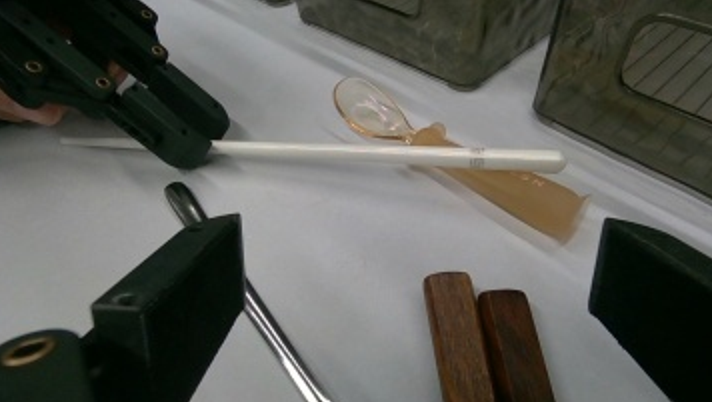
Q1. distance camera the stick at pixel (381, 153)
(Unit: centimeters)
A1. The z-distance from the camera to the stick at pixel (381, 153) is 18.2 cm.

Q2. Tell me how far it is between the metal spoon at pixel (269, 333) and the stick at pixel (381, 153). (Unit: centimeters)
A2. The Euclidean distance from the metal spoon at pixel (269, 333) to the stick at pixel (381, 153) measures 8.3 cm.

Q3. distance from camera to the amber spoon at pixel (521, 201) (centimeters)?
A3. Seen from the camera, the amber spoon at pixel (521, 201) lies at a depth of 16.5 cm.

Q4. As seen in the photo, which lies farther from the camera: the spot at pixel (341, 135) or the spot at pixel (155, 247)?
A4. Seen from the camera, of the spot at pixel (341, 135) and the spot at pixel (155, 247) the further one is the spot at pixel (341, 135).

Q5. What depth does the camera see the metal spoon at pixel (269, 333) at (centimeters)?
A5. The depth of the metal spoon at pixel (269, 333) is 15.0 cm.

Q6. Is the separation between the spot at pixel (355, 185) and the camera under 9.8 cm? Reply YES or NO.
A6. NO

